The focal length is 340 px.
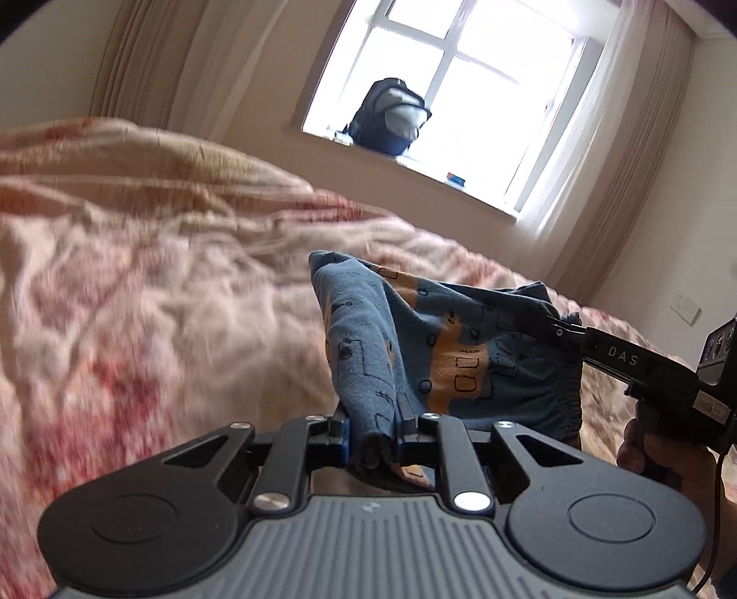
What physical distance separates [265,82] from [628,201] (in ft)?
6.51

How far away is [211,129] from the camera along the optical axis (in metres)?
1.36

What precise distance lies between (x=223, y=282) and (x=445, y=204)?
1545 millimetres

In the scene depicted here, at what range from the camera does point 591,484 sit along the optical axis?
2.26 inches

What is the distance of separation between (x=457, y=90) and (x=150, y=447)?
2553 millimetres

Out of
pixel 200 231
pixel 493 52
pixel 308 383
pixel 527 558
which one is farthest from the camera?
pixel 493 52

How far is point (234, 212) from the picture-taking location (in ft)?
1.37

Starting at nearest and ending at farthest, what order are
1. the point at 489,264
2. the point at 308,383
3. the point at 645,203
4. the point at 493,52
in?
the point at 308,383
the point at 489,264
the point at 645,203
the point at 493,52

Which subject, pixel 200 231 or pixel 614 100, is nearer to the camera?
pixel 200 231

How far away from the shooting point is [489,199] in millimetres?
1665

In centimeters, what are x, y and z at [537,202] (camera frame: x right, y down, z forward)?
(87.8, -62.3, 158.5)

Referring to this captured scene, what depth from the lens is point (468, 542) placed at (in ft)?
0.16

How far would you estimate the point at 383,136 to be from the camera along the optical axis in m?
1.60

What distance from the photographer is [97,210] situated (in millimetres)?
306

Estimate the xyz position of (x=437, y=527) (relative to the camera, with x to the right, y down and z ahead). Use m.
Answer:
(0.012, 0.037, 0.053)

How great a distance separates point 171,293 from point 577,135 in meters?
1.89

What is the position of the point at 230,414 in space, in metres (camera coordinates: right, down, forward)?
(-0.091, 0.061, 0.203)

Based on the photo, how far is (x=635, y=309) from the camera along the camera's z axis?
1.33 metres

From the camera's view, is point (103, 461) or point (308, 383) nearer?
point (103, 461)

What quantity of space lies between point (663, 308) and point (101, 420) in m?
1.81

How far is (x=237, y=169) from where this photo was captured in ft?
1.55

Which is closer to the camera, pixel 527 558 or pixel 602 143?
pixel 527 558

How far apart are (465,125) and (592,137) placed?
3.240 ft
